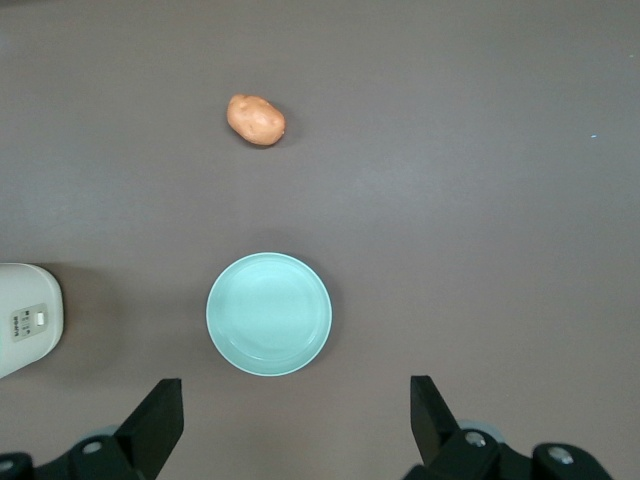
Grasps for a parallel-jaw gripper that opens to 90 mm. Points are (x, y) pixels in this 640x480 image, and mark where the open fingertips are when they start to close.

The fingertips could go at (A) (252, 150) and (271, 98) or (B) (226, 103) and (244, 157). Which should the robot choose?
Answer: A

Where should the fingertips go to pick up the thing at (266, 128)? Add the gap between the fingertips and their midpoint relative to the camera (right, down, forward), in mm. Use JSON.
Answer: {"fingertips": [[244, 146], [268, 97]], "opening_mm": 85, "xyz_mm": [-106, -185, 601]}

